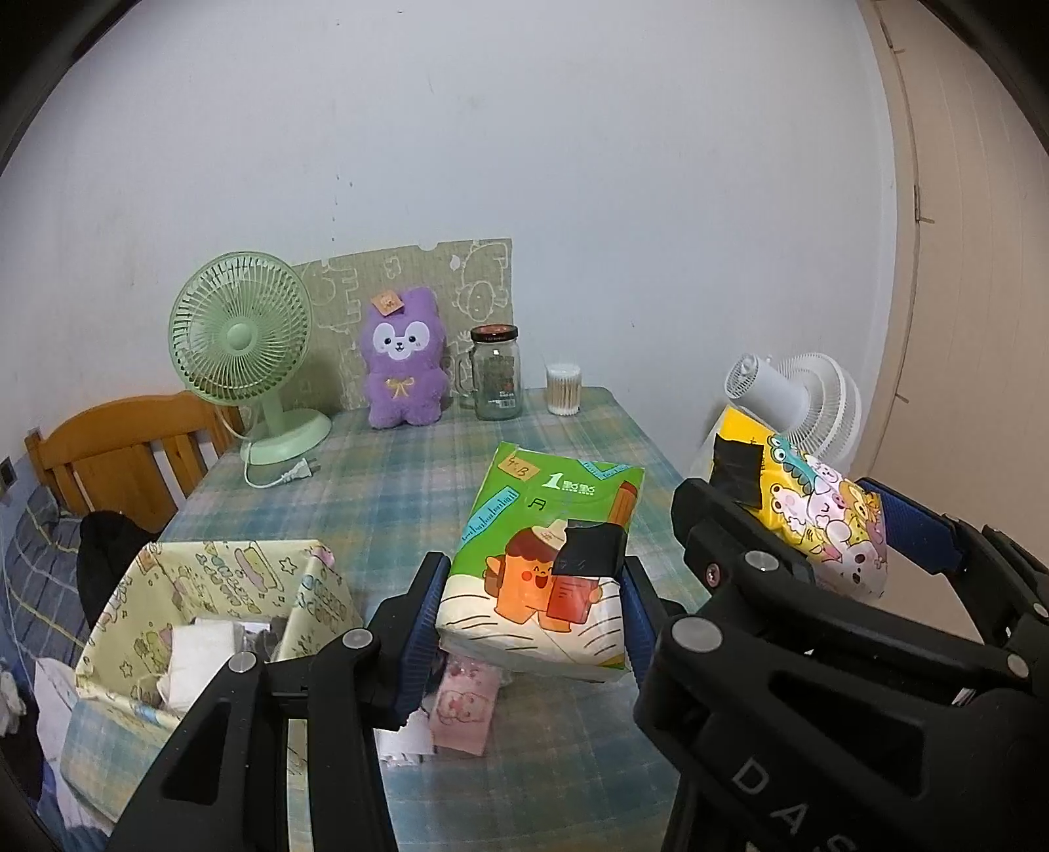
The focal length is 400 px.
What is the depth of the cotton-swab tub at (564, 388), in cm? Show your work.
True span ≈ 8.3 cm
Edge pixels: (563, 363), (563, 415)
Apparent span = 415 - 363 = 52 px
Distance from the camera = focal length * true span / apparent span = 400 * 8.3 / 52 = 63.8 cm
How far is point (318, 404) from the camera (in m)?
0.679
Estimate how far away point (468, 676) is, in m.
0.250
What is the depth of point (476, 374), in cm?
59.5
